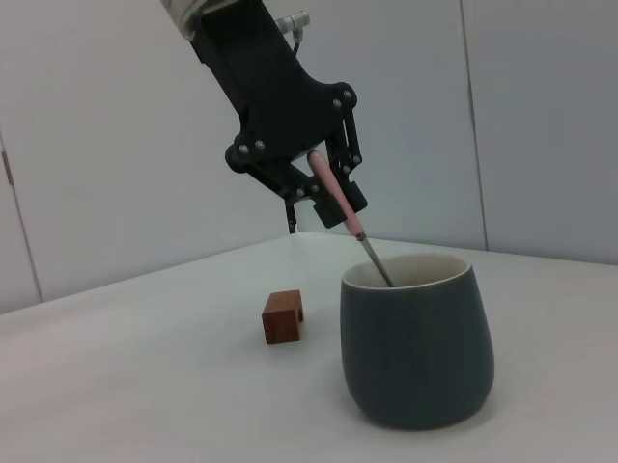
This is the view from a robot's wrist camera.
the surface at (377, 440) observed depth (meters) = 0.357
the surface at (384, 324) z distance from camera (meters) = 0.347
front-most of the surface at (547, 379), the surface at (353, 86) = surface at (547, 379)
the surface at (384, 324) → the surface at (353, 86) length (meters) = 0.575
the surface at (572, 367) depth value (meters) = 0.411
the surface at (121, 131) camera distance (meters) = 0.897
